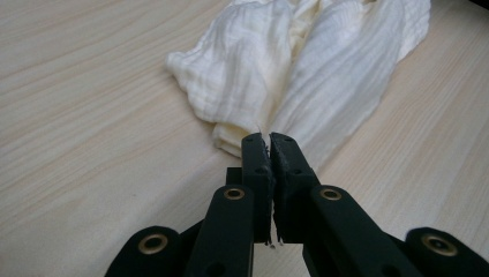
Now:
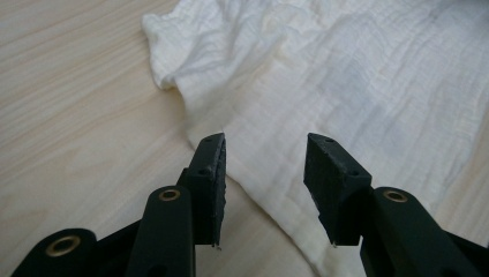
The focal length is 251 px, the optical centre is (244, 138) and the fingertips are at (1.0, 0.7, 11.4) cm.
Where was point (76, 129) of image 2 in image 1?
[81, 174]
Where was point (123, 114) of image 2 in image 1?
[136, 157]
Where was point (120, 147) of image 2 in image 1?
[131, 195]
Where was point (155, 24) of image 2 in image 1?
[182, 60]
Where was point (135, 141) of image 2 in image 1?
[149, 187]
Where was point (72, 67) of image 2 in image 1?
[79, 102]
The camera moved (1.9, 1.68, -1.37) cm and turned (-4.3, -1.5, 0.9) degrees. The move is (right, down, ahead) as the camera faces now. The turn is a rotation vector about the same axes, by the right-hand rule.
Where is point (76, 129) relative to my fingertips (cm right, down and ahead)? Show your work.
Same point in image 1: (81, 174)
Lens distortion: small
Corrected for the turn = (81, 174) rotated by (4.3, 1.5, -0.9) degrees = (92, 157)
Parallax in y = 157 - 129 = 28 px
Pixels from centre = 157 - 138 = 19 px
Depth = (focal length × move down - pixels from centre × move ahead) / parallax = (251 × 1.68 - 19 × (-1.37)) / 28 = (421.68 - (-26.03)) / 28 = 447.71 / 28 = 16.0 cm
Right of the camera = (x - centre x) × depth / focal length = (76 - 244) × 16.0 / 251 = -10.7 cm
Down from the camera = (y - centre y) × depth / focal length = (129 - 138) × 16.0 / 251 = -0.6 cm
From the fingertips = (right, down, depth) - fingertips = (-10.7, -0.6, 16.0) - (1.0, 0.7, 11.4) = (-11.7, -1.3, 4.6) cm
Between the fingers? no
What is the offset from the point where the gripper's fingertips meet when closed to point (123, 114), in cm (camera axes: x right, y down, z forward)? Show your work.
Same point in image 1: (136, 157)
Lens distortion: small
Corrected for the turn = (136, 157) rotated by (4.3, 1.5, -0.9) degrees = (144, 140)
Parallax in y = 140 - 114 = 26 px
Pixels from centre = 140 - 138 = 2 px
Depth = (focal length × move down - pixels from centre × move ahead) / parallax = (251 × 1.68 - 2 × (-1.37)) / 26 = (421.68 - (-2.74)) / 26 = 424.42 / 26 = 16.3 cm
Right of the camera = (x - centre x) × depth / focal length = (123 - 244) × 16.3 / 251 = -7.9 cm
Down from the camera = (y - centre y) × depth / focal length = (114 - 138) × 16.3 / 251 = -1.6 cm
From the fingertips = (right, down, depth) - fingertips = (-7.9, -1.6, 16.3) - (1.0, 0.7, 11.4) = (-8.9, -2.3, 4.9) cm
Between the fingers? no
